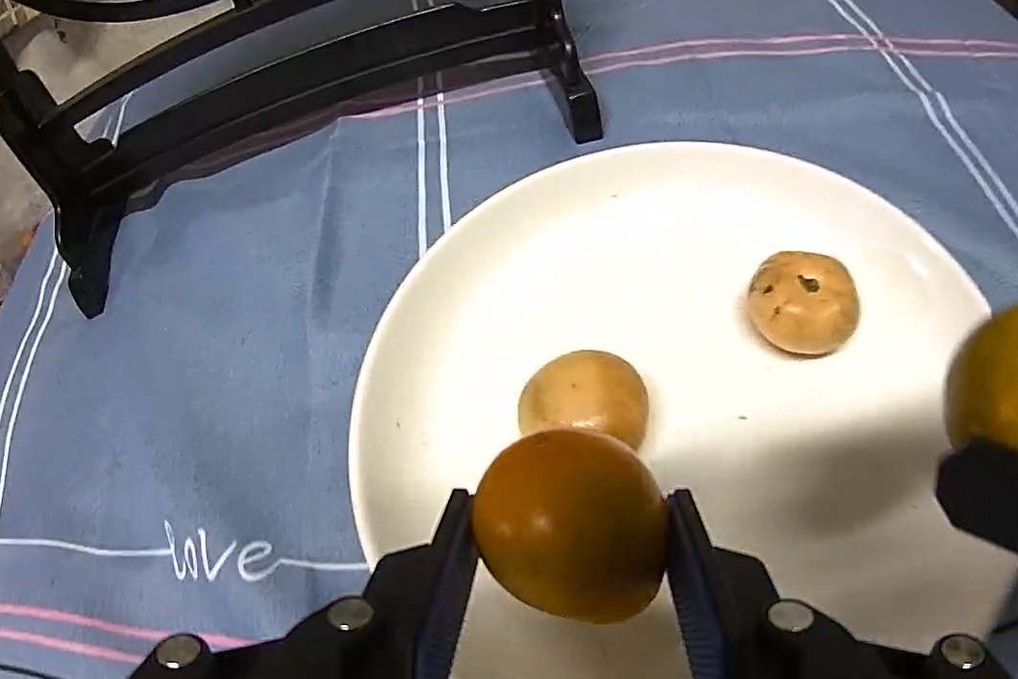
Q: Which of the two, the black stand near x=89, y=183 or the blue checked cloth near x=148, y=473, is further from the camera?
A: The farther one is the black stand.
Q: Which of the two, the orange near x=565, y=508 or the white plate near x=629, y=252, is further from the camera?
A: The farther one is the white plate.
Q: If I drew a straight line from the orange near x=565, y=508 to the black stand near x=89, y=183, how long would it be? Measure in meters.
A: I'd say 0.408 m.
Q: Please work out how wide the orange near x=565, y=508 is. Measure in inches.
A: Looks like 1.4 in.
